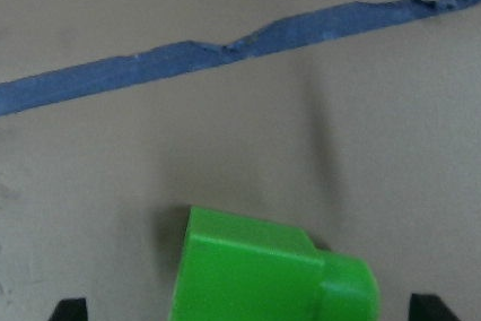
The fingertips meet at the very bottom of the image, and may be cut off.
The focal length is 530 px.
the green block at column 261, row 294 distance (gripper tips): 23 mm
